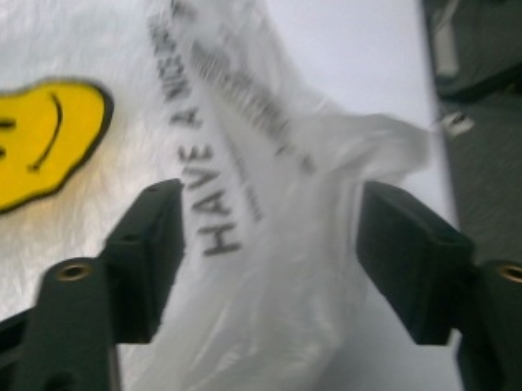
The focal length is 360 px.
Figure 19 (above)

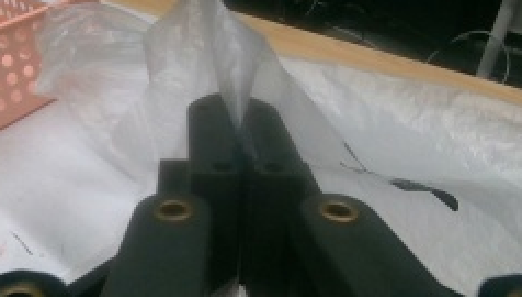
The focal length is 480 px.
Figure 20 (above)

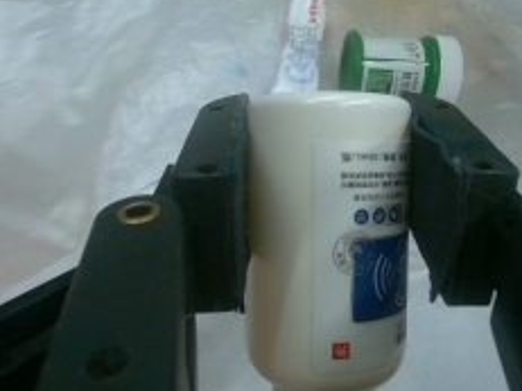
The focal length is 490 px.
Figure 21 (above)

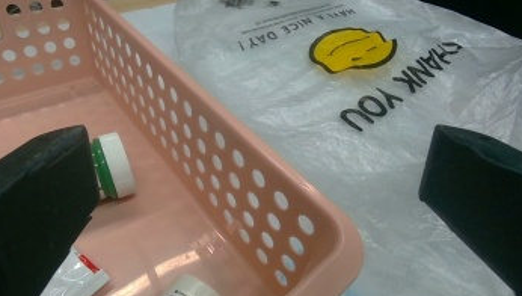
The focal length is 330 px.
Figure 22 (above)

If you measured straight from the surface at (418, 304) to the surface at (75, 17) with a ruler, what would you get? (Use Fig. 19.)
Measured point to point, the surface at (418, 304) and the surface at (75, 17) are 11.8 in apart.
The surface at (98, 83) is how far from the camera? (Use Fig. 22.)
The estimated depth of the surface at (98, 83) from the camera is 11.4 in.
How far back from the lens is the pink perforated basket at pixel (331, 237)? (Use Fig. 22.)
The camera sees the pink perforated basket at pixel (331, 237) at a depth of 4.9 in.
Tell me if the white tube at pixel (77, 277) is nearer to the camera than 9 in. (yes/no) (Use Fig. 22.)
yes
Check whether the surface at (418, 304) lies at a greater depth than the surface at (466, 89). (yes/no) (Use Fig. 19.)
no
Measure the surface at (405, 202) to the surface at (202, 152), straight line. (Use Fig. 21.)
From the surface at (405, 202) to the surface at (202, 152) it is 1.6 in.
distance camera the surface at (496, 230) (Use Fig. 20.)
Judging by eye, the surface at (496, 230) is 11.3 in from the camera.
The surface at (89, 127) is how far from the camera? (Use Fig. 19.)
Looking through the camera, the surface at (89, 127) is about 7.3 in away.
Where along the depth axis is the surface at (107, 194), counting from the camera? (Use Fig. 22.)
The distance from the camera to the surface at (107, 194) comes out to 7.5 in.
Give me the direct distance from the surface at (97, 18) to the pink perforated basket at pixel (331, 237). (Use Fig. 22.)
Going straight from the surface at (97, 18) to the pink perforated basket at pixel (331, 237) covers 9.0 in.
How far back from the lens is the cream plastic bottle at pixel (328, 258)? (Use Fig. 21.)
In camera coordinates, the cream plastic bottle at pixel (328, 258) has a depth of 3.7 in.
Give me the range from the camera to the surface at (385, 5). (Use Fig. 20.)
The camera sees the surface at (385, 5) at a depth of 71.6 in.
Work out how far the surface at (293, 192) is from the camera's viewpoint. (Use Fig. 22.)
The range from the camera to the surface at (293, 192) is 5.3 in.
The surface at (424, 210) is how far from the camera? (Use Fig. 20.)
The camera is separated from the surface at (424, 210) by 11.6 in.
